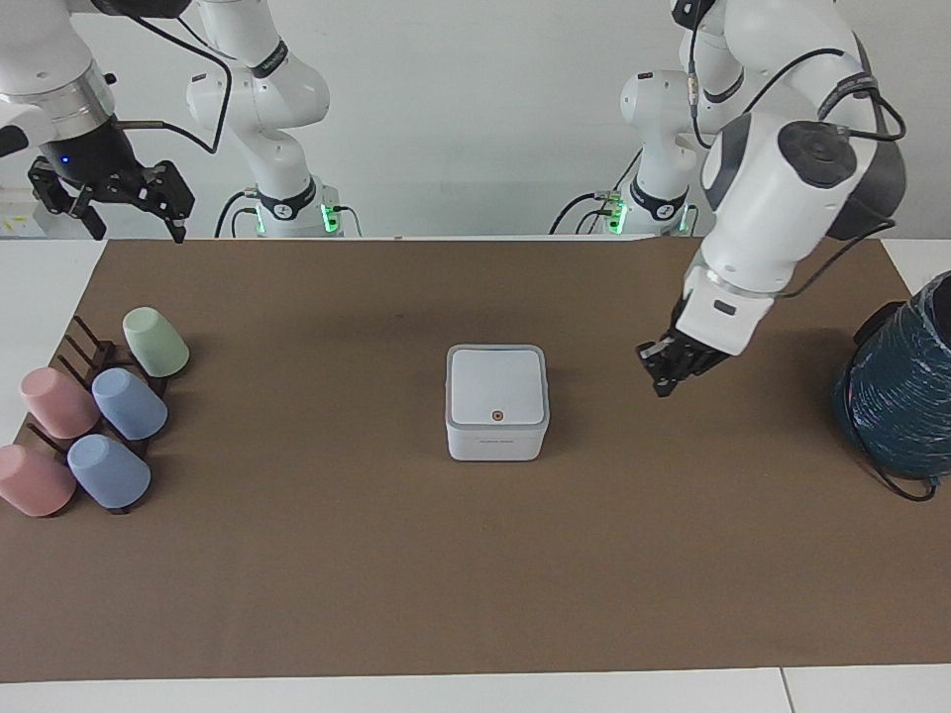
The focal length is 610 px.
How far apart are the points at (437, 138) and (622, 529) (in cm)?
129.6
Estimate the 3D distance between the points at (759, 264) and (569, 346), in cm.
55.4
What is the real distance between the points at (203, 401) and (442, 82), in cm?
109.0
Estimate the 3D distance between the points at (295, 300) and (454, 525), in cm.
52.9
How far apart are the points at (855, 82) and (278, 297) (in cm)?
93.7
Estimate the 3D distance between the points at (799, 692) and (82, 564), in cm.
97.4
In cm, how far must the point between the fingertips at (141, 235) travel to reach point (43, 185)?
10.5
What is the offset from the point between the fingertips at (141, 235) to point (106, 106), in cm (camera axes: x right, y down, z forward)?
5.3, -8.8, -15.2
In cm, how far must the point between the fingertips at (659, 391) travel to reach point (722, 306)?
22.5
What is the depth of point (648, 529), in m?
0.896
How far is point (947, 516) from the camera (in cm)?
92.4
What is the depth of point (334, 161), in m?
1.834
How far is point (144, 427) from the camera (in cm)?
93.2
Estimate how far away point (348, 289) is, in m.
1.158
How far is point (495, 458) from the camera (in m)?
0.944
